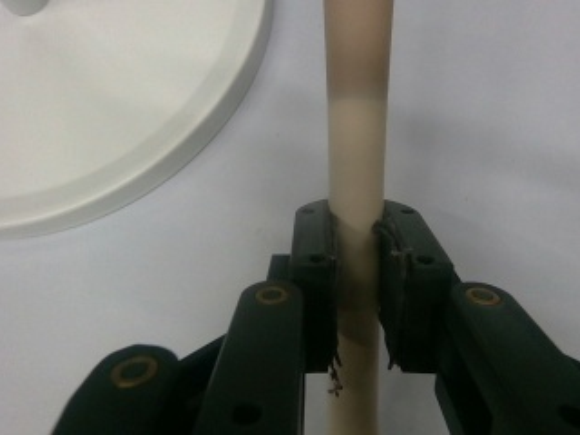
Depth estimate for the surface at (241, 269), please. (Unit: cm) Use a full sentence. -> Measured from the camera, the surface at (241, 269) is 15 cm away.
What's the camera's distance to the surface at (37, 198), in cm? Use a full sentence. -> The surface at (37, 198) appears at a camera distance of 15 cm.
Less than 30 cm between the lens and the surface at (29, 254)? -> yes
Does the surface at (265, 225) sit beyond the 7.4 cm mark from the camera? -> yes
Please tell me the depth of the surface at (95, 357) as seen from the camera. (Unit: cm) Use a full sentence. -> Relative to the camera, the surface at (95, 357) sits at a depth of 15 cm.
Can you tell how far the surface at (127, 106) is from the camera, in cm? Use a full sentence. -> The surface at (127, 106) lies at roughly 16 cm from the camera.
